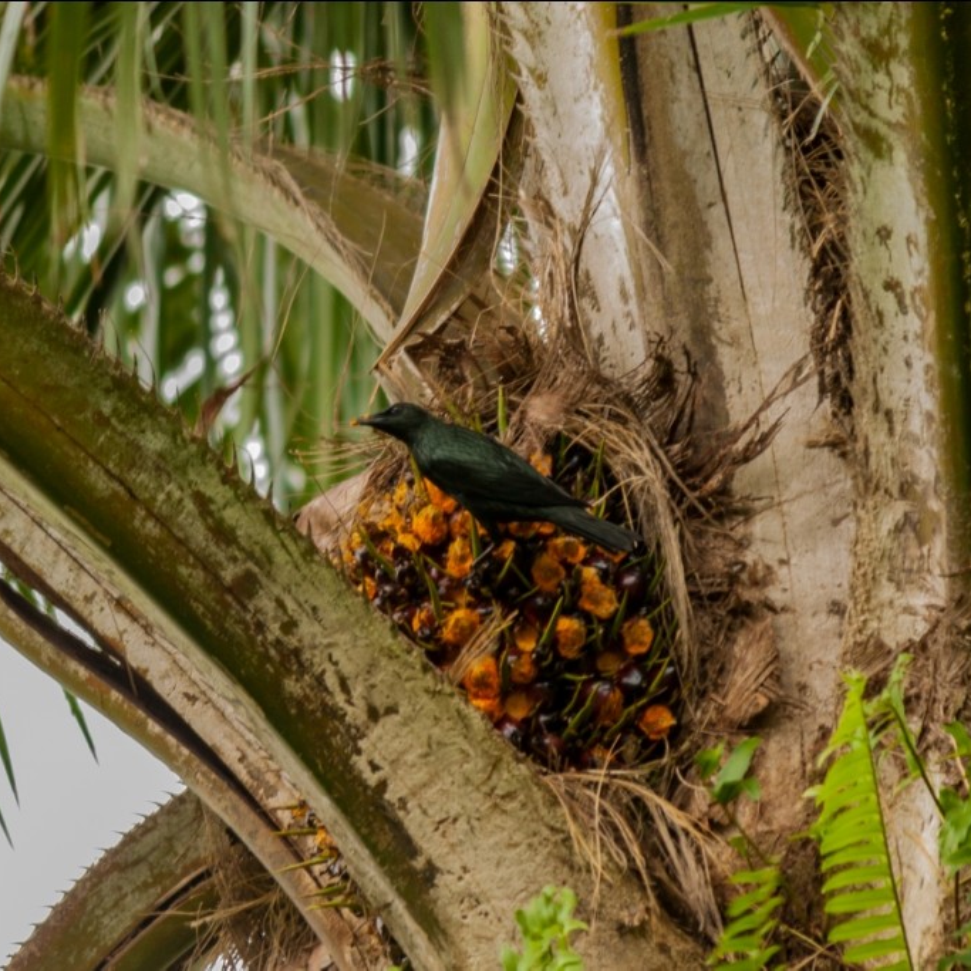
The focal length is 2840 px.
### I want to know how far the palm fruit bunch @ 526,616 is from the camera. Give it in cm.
Approximately 195 cm

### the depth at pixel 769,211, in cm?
Approximately 193 cm

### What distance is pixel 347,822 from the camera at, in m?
Approximately 1.78 m

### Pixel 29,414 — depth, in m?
Approximately 1.72 m

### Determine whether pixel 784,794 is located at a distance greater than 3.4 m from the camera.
Nope

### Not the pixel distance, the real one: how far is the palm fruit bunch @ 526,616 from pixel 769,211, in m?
Approximately 0.32 m

